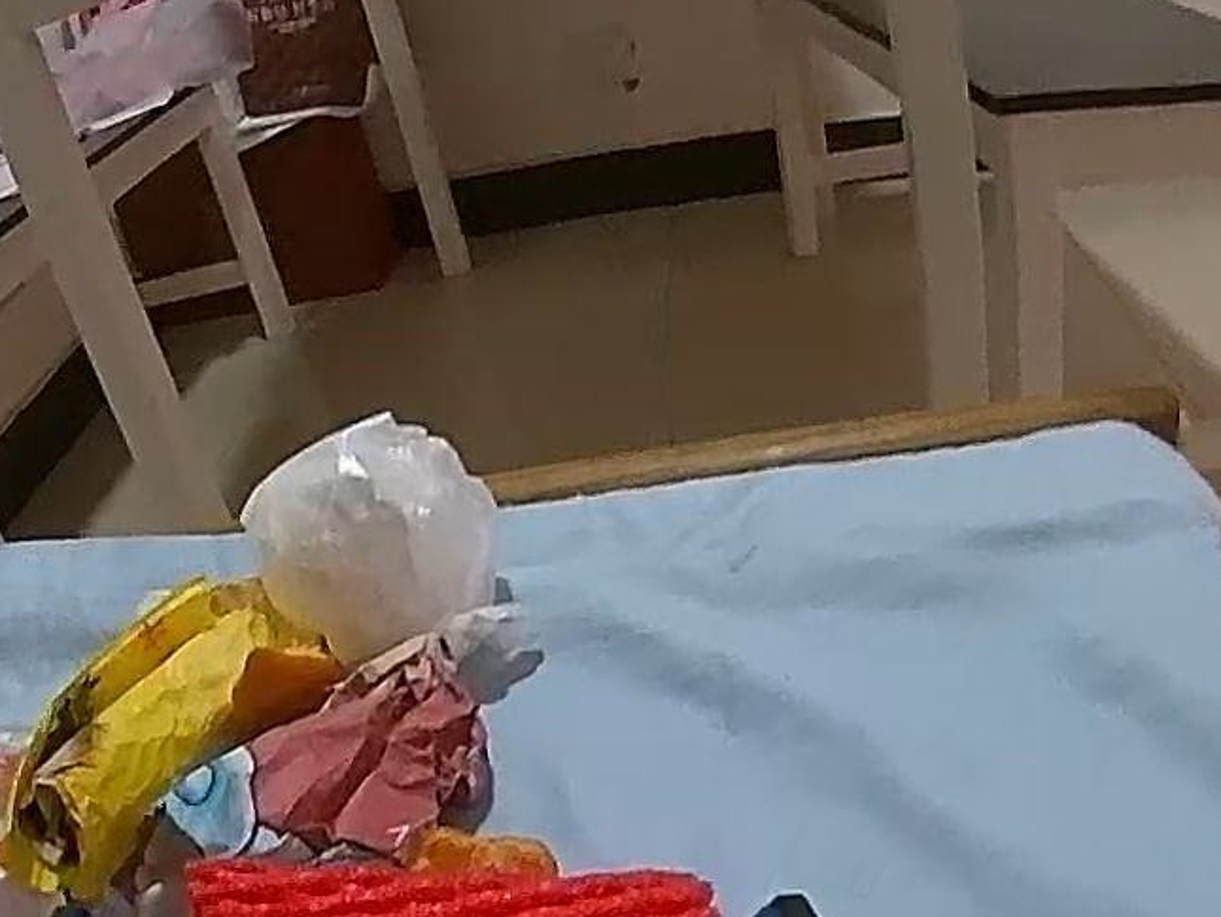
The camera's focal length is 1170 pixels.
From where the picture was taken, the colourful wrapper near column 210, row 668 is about 273mm away.
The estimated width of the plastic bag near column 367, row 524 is 58mm.
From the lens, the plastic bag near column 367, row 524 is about 266mm away.
